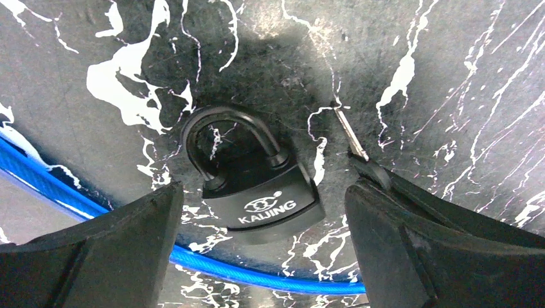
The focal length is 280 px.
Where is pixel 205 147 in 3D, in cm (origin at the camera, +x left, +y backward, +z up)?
(3.1, -14.2, 0.5)

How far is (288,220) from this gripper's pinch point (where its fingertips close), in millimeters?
22

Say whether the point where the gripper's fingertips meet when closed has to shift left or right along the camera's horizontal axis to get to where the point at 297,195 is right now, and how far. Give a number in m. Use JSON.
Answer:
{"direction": "right", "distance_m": 0.018}

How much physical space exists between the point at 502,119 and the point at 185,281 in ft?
0.867

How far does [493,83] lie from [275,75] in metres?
0.122

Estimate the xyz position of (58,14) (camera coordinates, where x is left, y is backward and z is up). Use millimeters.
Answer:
(70, -92, 48)

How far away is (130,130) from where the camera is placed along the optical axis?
0.128 m

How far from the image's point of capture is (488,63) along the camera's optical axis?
13.9 cm

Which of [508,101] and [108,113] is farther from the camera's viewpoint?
[508,101]

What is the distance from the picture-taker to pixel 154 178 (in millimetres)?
152

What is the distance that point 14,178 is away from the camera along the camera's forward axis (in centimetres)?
12.3

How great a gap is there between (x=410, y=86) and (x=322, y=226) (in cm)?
12.3

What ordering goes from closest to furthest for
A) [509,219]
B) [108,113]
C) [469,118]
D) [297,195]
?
[108,113]
[297,195]
[469,118]
[509,219]

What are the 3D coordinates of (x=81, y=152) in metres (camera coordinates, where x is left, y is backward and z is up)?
(0.089, -0.131, 0.002)

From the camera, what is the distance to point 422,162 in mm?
184

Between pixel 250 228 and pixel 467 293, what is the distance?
10.8 centimetres

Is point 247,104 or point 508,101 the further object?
point 508,101

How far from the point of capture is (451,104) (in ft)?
0.503

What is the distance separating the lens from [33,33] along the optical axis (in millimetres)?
95

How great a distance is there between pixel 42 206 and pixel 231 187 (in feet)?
0.352

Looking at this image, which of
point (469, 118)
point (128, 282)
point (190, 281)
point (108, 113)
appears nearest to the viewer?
point (128, 282)

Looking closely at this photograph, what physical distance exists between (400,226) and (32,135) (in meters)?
0.153

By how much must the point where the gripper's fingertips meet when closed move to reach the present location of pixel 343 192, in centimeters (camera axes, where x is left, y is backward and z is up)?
(-5.5, -4.3, -0.7)

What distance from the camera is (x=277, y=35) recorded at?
110 millimetres

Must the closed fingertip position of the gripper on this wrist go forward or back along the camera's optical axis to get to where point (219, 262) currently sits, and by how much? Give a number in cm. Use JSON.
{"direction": "forward", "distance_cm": 7.4}

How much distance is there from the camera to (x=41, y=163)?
132 millimetres

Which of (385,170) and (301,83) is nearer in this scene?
(301,83)
